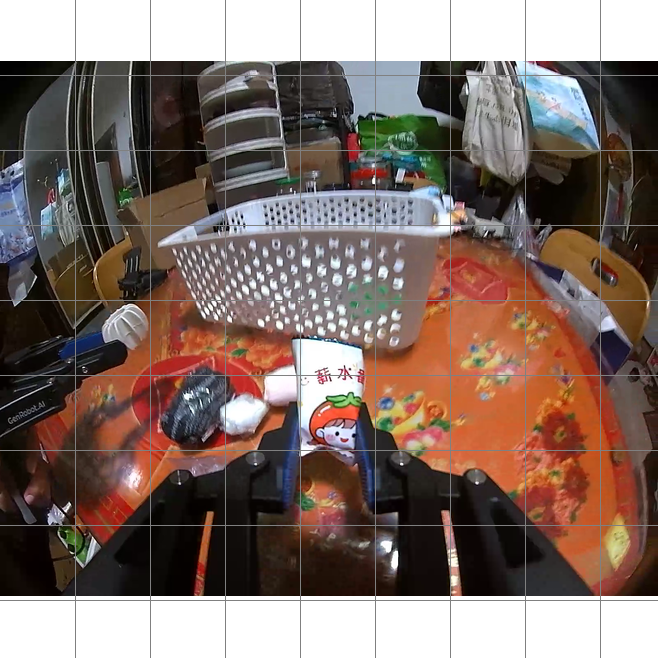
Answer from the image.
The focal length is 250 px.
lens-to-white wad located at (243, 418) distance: 17cm
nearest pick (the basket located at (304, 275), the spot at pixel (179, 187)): The basket located at (304, 275)
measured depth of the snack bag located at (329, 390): 12cm
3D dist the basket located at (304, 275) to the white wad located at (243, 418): 12cm
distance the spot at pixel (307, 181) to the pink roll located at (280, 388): 63cm
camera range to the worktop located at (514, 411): 17cm
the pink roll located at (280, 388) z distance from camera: 19cm
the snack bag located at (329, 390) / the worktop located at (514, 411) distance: 17cm
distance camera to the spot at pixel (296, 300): 22cm
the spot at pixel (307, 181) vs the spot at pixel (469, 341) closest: The spot at pixel (469, 341)
